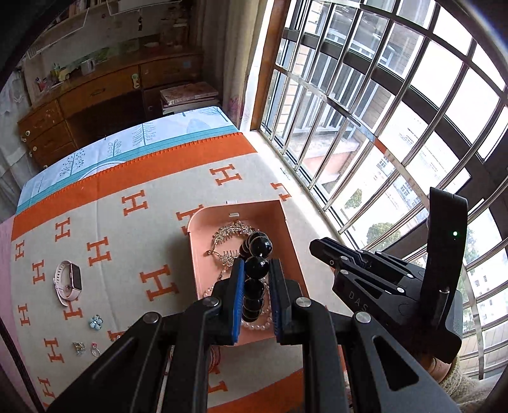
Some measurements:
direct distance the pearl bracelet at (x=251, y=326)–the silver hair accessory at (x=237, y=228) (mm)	142
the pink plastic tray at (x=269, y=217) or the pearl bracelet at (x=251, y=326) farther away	pink plastic tray
